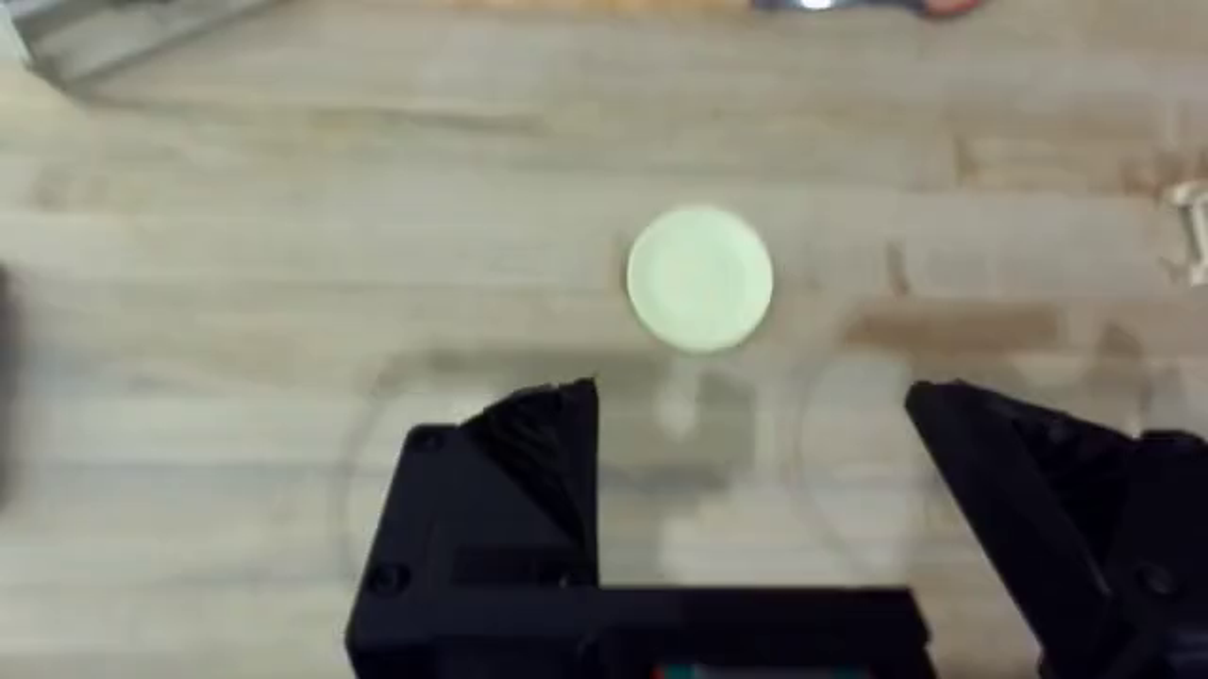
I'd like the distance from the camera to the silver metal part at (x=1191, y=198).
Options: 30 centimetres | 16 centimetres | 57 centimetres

57 centimetres

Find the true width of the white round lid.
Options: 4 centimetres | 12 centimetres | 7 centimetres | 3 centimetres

12 centimetres

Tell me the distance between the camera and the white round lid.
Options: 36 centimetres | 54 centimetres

54 centimetres

